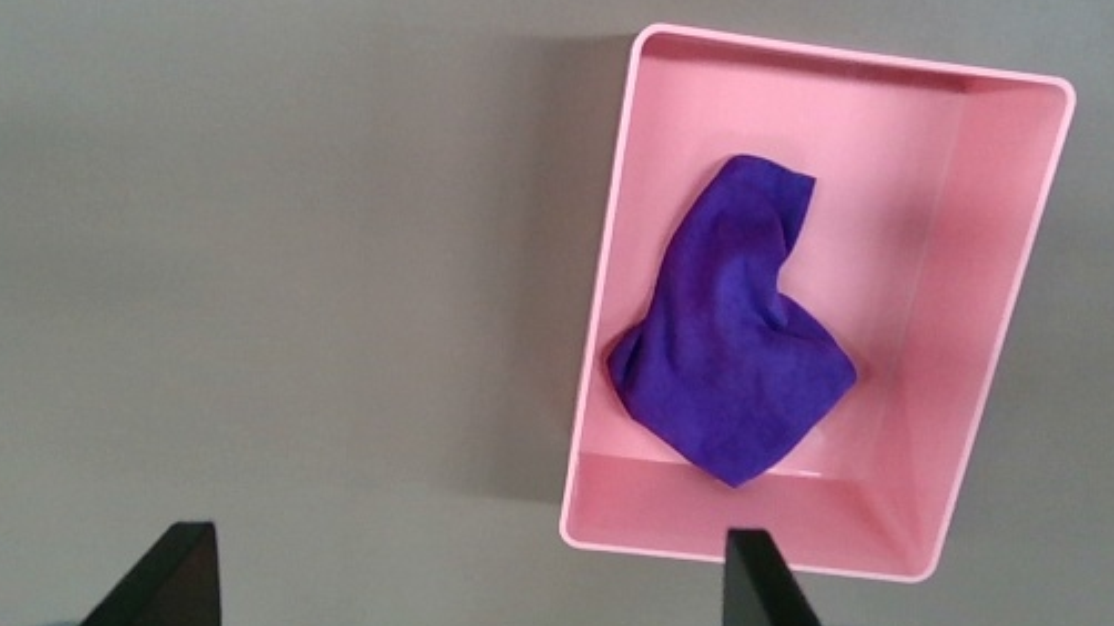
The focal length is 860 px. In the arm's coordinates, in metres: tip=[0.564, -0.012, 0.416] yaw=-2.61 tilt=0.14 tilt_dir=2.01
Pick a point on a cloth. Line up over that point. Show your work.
Cloth: at (733, 342)
Going straight down, the gripper lands at: (523, 166)
Error right in the picture ≈ 0.138 m
Error up in the picture ≈ -0.114 m
Picture right, in the arm's axes = (cos(yaw), sin(yaw)) = (cos(-2.61), sin(-2.61)) = (-0.862, -0.507)
Picture up, in the arm's axes = (-sin(yaw), cos(yaw)) = (0.507, -0.862)
Move = error right × picture right + error up × picture up = 0.138 × (-0.862, -0.507) + (-0.114) × (0.507, -0.862) = (-0.177, 0.028) m
Target = tip + move = (0.564, -0.012) + (-0.177, 0.028) = (0.387, 0.016) m
Length of the move = √((-0.177)² + 0.028²) = 0.179 m
Lined up before the move (within 0.02 m)? 0.179 ≥ 0.02, so no
